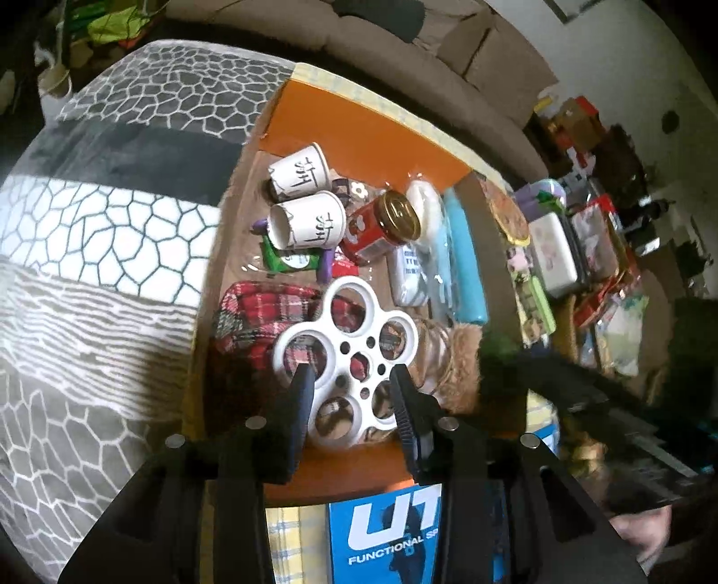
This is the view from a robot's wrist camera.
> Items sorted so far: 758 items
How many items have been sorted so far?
So far, 758 items have been sorted.
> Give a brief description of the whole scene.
A black two-fingered gripper is positioned over an open box filled with assorted items, including paper cups, a jar, plaid fabric and a white piece with round holes. The box sits on patterned fabric in a room, with a brown sofa behind it and a cluttered pile of belongings to the right.
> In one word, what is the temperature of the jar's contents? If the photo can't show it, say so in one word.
Unknown
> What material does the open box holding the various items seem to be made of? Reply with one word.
Cardboard
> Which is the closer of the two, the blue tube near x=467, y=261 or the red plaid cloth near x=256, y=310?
red plaid cloth
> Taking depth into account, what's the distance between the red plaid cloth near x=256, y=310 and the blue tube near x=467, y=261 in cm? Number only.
20.9
